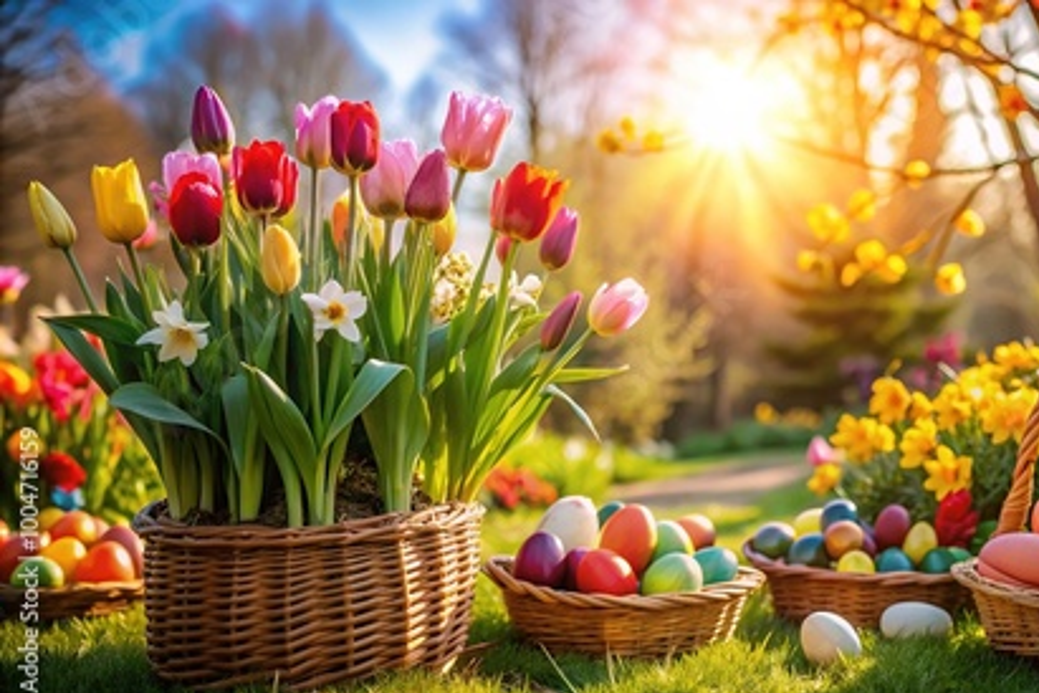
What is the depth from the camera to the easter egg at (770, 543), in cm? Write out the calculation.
Edges: (750, 539), (794, 539)
Physical size parallel to the image plane ≈ 11.7 cm
Size in pixels = 794 − 750 = 44 px
Focal length ≈ 1090 px
Depth = focal length × physical size ÷ size in pixels = 1090 × 11.7 ÷ 44 = 289.8 cm
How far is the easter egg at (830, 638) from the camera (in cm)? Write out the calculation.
Edges: (799, 639), (860, 640)
Physical size parallel to the image plane ≈ 12.1 cm
Size in pixels = √((860 − 799)² + (640 − 639)²) = 61 px
Depth = focal length × physical size ÷ size in pixels = 1090 × 12.1 ÷ 61 = 216.2 cm
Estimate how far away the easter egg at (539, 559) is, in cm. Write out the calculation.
Edges: (539, 531), (540, 585)
Physical size parallel to the image plane ≈ 11.5 cm
Size in pixels = √((540 − 539)² + (585 − 531)²) = 54 px
Depth = focal length × physical size ÷ size in pixels = 1090 × 11.5 ÷ 54 = 232.1 cm
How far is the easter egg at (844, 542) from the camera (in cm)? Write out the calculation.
Edges: (823, 537), (865, 537)
Physical size parallel to the image plane ≈ 10.6 cm
Size in pixels = 865 − 823 = 42 px
Depth = focal length × physical size ÷ size in pixels = 1090 × 10.6 ÷ 42 = 275.1 cm
